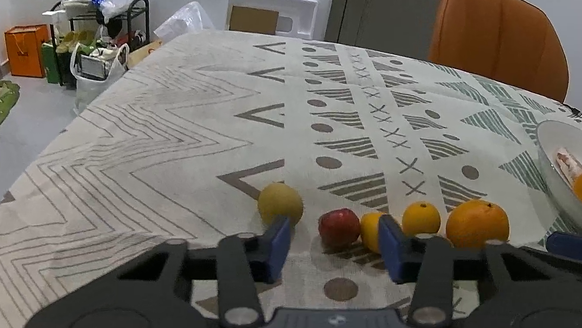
[INFO] depth at the yellow fruit at (474, 222): 18 cm.
[INFO] distance from the yellow-green fruit at (278, 199) to the red fruit at (338, 226): 4 cm.
[INFO] width (the red fruit at (338, 226)): 2 cm.
